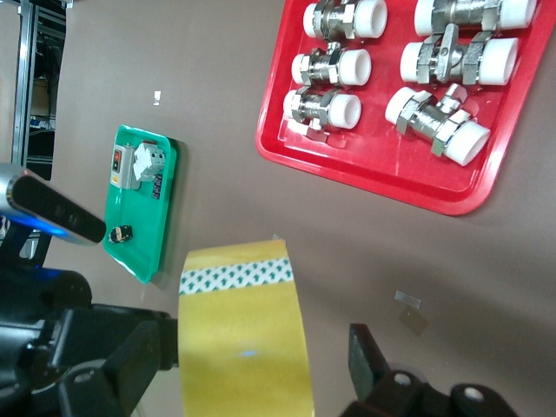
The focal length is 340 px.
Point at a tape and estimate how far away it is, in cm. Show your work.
Position in the image: (244, 348)
Edges: (178, 336), (303, 327)
Size in pixels = sqrt((303 - 178)^2 + (336 - 327)^2) = 125 px
Actual size: about 5.8 cm
Depth = focal length * actual size / size in pixels = 340 * 5.8 / 125 = 15.8 cm
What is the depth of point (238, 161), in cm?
58.7
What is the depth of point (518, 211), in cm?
32.8
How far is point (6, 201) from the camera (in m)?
0.231
